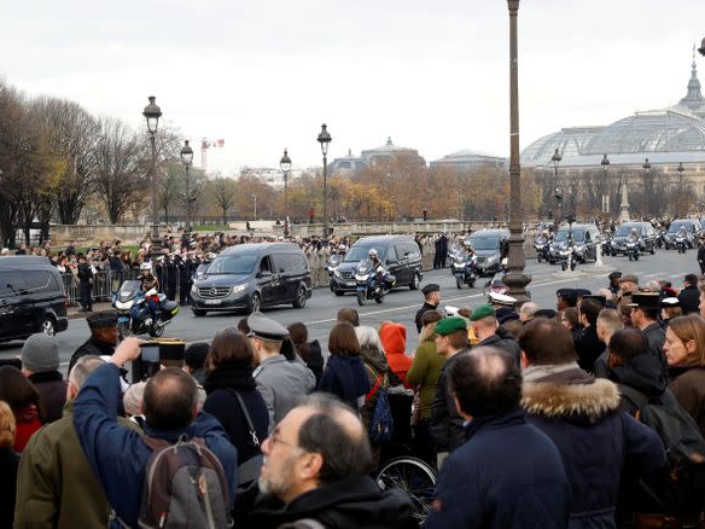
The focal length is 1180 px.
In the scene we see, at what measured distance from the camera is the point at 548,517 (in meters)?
4.61

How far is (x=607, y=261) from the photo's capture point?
61.0 m

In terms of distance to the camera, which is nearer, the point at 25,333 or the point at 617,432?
the point at 617,432

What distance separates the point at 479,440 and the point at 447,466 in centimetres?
17

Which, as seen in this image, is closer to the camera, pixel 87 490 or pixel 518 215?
pixel 87 490

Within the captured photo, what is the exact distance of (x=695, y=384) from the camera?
22.7 ft

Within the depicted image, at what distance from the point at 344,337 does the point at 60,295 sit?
1757 centimetres

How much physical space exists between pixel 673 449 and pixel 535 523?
1.97 meters

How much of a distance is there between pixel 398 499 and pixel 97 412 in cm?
179

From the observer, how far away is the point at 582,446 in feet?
18.0

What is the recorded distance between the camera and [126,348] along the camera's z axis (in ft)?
18.5

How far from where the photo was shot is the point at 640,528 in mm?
6368

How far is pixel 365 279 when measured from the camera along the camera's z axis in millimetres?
35381

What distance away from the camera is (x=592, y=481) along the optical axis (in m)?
5.47

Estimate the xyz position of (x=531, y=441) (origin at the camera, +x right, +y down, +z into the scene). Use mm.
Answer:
(711, 702, 4691)

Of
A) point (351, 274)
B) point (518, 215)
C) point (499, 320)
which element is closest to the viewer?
point (499, 320)

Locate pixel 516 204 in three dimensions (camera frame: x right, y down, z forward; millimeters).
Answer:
(2908, -1062, 21015)

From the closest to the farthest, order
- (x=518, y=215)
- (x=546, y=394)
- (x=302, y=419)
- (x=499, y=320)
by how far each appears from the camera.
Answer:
(x=302, y=419), (x=546, y=394), (x=499, y=320), (x=518, y=215)

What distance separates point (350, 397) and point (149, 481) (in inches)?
152

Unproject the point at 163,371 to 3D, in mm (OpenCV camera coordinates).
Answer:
(-850, 481, 5304)

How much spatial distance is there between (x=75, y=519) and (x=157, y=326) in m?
19.7

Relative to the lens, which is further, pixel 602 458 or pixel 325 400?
pixel 602 458

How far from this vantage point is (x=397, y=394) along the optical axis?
9512mm
